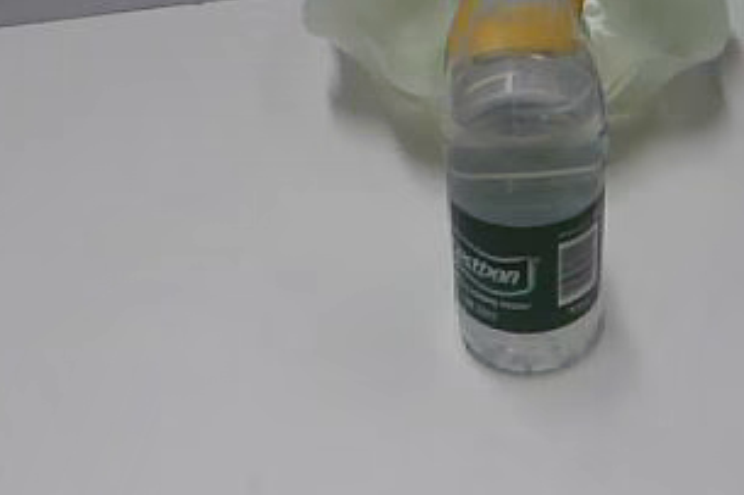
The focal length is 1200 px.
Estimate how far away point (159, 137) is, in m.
0.599
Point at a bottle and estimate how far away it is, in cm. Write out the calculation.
Position in the image: (530, 142)
Edges: (450, 138), (606, 138)
Apparent size = 606 - 450 = 156 px
Actual size ≈ 5.4 cm
Distance from the camera = focal length × actual size / apparent size = 1200 × 5.4 / 156 = 41.5 cm
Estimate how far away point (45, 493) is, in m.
0.452
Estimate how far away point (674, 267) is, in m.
0.519
